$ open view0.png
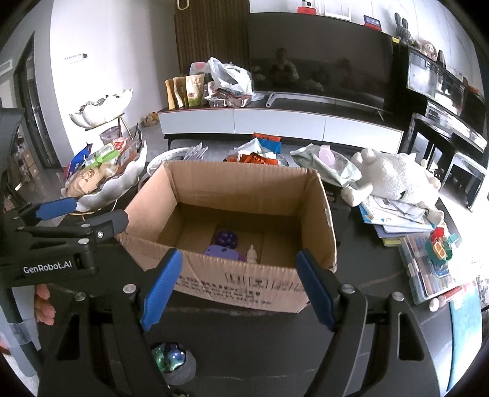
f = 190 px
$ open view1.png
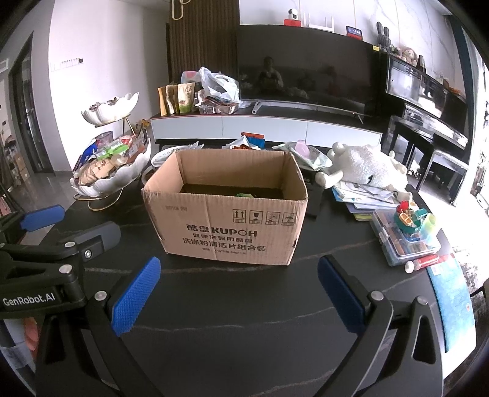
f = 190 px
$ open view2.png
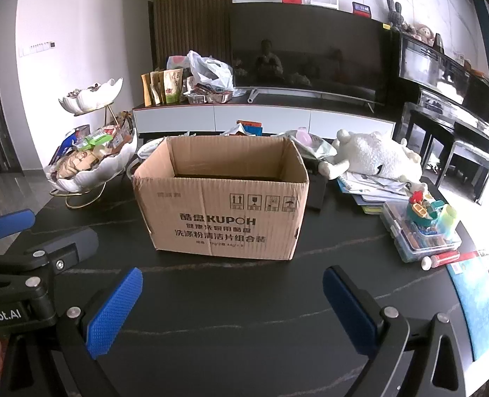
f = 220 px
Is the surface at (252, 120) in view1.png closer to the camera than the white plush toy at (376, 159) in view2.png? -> No
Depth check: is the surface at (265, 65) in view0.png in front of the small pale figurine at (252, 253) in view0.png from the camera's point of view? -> No
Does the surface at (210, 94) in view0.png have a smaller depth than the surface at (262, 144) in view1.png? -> No
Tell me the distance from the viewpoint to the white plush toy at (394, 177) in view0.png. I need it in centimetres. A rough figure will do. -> 30 centimeters
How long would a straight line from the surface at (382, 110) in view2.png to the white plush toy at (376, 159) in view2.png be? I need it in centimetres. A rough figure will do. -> 137 centimeters
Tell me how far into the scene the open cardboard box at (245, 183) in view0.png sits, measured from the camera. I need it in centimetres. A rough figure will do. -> 26 centimeters
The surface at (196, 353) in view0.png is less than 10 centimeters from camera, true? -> No
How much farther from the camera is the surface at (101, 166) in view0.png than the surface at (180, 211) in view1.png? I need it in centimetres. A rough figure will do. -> 9 centimeters
